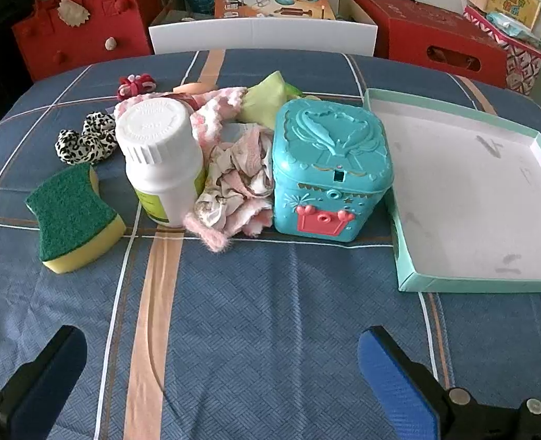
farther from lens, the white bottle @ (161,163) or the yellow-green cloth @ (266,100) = yellow-green cloth
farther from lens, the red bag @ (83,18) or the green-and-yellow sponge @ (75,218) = red bag
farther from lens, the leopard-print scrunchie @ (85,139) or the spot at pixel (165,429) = leopard-print scrunchie @ (85,139)
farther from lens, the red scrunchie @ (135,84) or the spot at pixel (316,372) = red scrunchie @ (135,84)
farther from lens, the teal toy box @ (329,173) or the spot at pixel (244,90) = spot at pixel (244,90)
